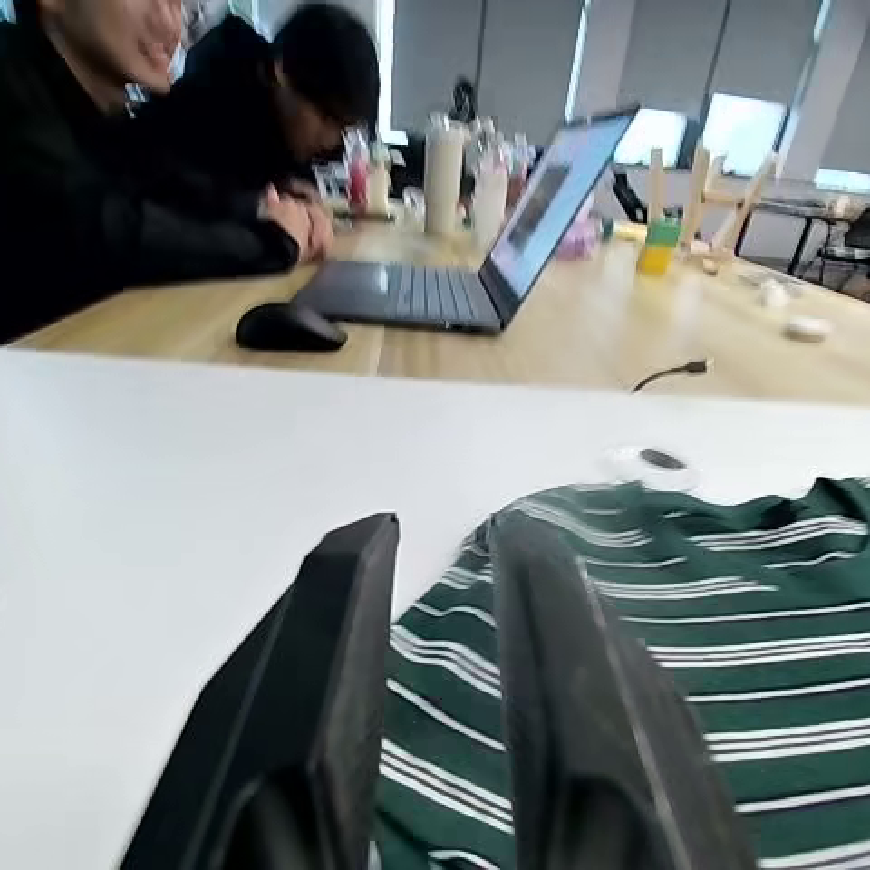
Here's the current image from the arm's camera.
### Along the viewing direction, how far away is the wooden desk at (776, 347)?
60.0 centimetres.

### What's the span of the black mouse at (285, 328) along its longest direction?
8.5 centimetres or so.

### Quick one: is the black mouse at (285, 328) under 2 centimetres wide? (Y/N)
N

